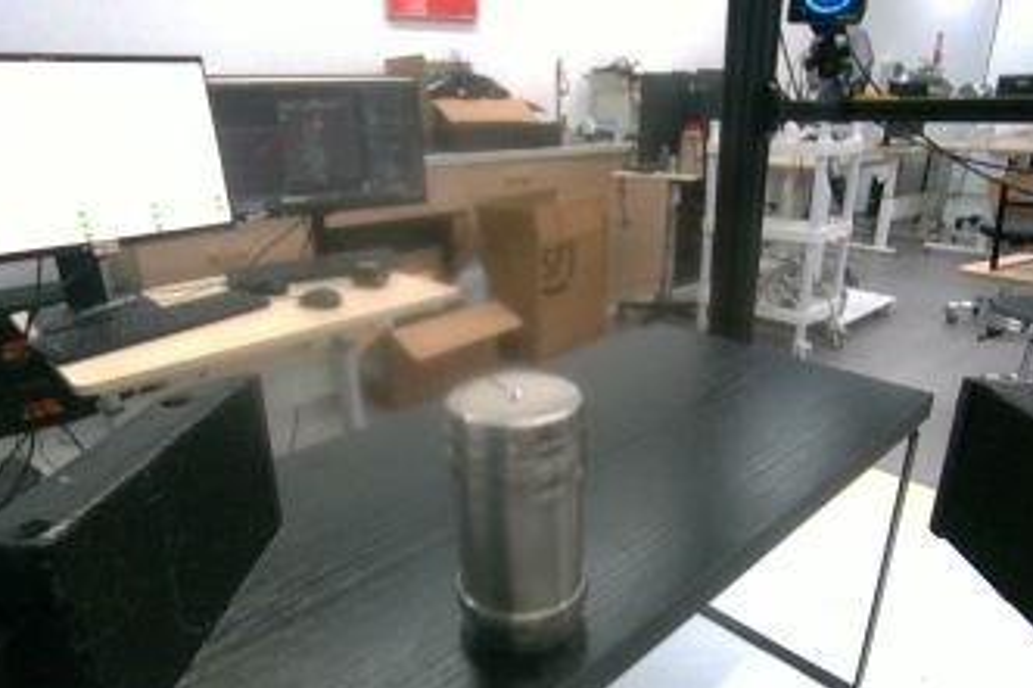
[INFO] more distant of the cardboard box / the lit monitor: The cardboard box
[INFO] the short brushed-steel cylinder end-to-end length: 9 centimetres
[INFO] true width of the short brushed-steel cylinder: 4 centimetres
